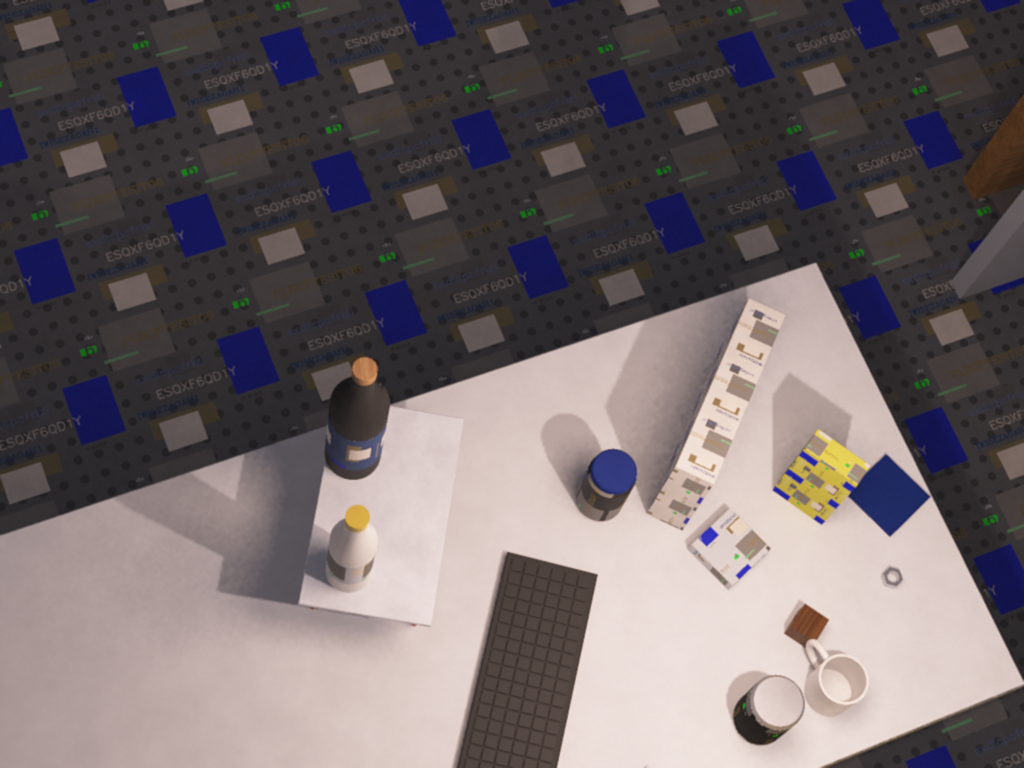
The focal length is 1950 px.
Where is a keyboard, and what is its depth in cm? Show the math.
Location: (528, 666)
Opposite edges: (482, 659), (575, 681)
Size in pixels = √((575 − 482)² + (681 − 659)²) = 96 px
True size ≈ 13.0 cm
Depth = focal length × true size ÷ size in pixels = 1950 × 13.0 ÷ 96 = 264.1 cm
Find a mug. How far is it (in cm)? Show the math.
Location: (834, 681)
Opposite edges: (835, 715), (837, 654)
Size in pixels = √((837 − 835)² + (715 − 654)²) = 61 px
True size ≈ 8.3 cm
Depth = focal length × true size ÷ size in pixels = 1950 × 8.3 ÷ 61 = 265.3 cm
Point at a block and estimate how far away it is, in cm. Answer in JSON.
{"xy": [806, 625], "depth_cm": 268.9}
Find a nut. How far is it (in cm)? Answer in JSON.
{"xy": [895, 574], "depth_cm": 277.0}
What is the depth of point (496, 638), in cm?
265.1
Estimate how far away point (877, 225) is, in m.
4.06
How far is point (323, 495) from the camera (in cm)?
259.6
